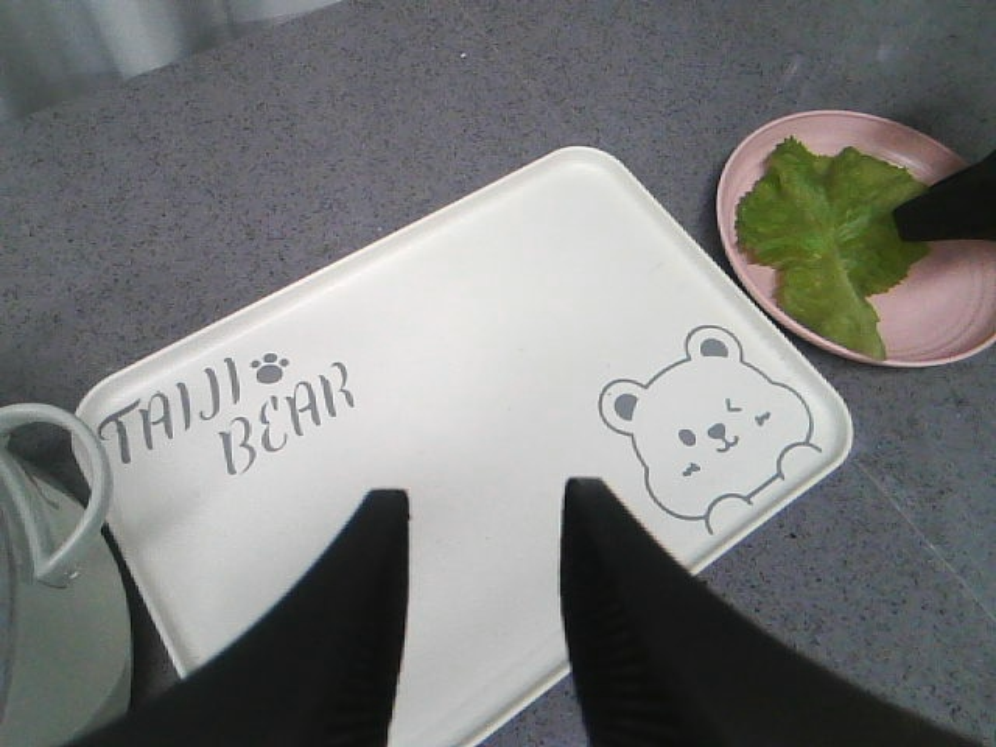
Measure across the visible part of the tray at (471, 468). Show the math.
Actual size ≈ 37.2 cm
Edges: (159, 626), (767, 320)
Size in pixels = √((767 - 159)² + (626 - 320)²) = 681 px
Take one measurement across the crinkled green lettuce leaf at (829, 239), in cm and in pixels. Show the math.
Actual size ≈ 11.2 cm
Edges: (740, 203), (907, 271)
Size in pixels = √((907 - 740)² + (271 - 203)²) = 180 px
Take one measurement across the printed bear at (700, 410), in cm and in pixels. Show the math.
Actual size ≈ 8.5 cm
Edges: (668, 365), (758, 490)
Size in pixels = √((758 - 668)² + (490 - 365)²) = 154 px
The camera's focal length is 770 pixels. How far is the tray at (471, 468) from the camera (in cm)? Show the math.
Depth = focal length · actual size / size in pixels = 770 · 37.2 / 681 = 42.1 cm
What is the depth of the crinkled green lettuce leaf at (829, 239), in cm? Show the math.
Depth = focal length · actual size / size in pixels = 770 · 11.2 / 180 = 47.9 cm
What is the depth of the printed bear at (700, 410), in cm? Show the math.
Depth = focal length · actual size / size in pixels = 770 · 8.5 / 154 = 42.5 cm
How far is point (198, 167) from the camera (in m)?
0.506
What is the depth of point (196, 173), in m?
0.503
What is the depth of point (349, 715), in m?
0.067
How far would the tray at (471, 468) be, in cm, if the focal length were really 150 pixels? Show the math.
Depth = focal length · actual size / size in pixels = 150 · 37.2 / 681 = 8.2 cm
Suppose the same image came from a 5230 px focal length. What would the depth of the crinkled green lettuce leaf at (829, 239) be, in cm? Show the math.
Depth = focal length · actual size / size in pixels = 5230 · 11.2 / 180 = 325.4 cm
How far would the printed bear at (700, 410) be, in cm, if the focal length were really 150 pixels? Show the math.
Depth = focal length · actual size / size in pixels = 150 · 8.5 / 154 = 8.3 cm
